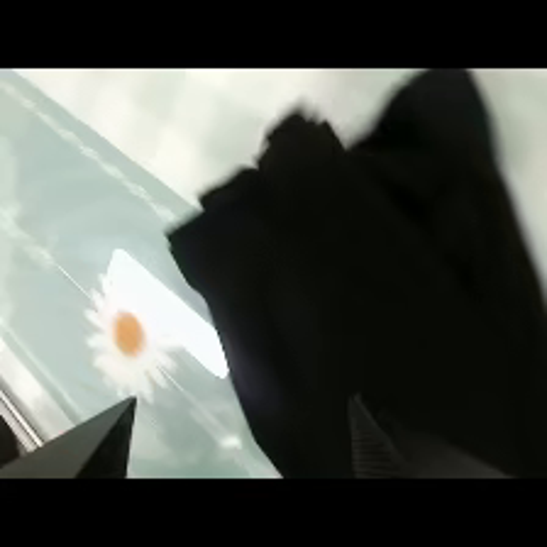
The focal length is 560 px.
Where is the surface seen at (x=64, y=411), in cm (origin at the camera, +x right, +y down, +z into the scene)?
(-18.2, 11.3, 58.9)

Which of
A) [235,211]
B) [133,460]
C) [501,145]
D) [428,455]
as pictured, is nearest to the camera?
[428,455]

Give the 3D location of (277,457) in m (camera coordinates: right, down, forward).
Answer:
(0.029, 0.111, 0.404)

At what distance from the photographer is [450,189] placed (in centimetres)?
29.7

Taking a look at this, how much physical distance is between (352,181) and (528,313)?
119 mm

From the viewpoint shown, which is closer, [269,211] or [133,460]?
[269,211]

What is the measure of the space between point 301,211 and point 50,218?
29.9 cm

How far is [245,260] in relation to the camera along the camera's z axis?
38.6 cm

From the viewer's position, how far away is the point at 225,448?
0.445 meters

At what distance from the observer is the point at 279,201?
36.3 centimetres

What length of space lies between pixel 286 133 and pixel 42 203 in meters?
0.300

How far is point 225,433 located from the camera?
44.2cm

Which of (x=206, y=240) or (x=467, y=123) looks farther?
(x=206, y=240)

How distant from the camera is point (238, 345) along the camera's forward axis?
1.324 ft

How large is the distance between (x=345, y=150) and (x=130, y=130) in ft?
0.647

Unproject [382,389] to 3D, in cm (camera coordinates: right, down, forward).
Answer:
(8.9, 5.3, 34.4)

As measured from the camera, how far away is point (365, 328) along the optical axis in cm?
34.2

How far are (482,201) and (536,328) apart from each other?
7.1cm

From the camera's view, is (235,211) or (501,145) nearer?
(501,145)

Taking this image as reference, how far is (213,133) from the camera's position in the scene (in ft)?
1.288

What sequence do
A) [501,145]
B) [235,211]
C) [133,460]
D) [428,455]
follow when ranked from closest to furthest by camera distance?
[428,455] < [501,145] < [235,211] < [133,460]

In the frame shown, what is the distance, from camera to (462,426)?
1.047 feet

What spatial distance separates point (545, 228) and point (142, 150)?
29.5 centimetres
